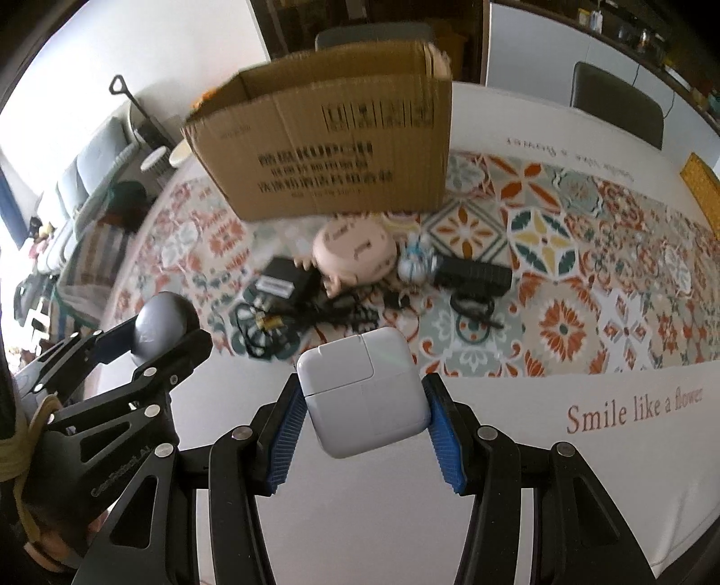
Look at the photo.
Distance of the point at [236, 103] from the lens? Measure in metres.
Its depth is about 0.24m.

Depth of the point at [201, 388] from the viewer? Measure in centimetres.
23cm or so.

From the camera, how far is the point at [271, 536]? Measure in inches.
Roughly 7in from the viewpoint.

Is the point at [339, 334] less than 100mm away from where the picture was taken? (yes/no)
no

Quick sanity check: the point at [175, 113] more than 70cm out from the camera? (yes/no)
yes

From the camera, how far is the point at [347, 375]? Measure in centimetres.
Estimated at 10cm.

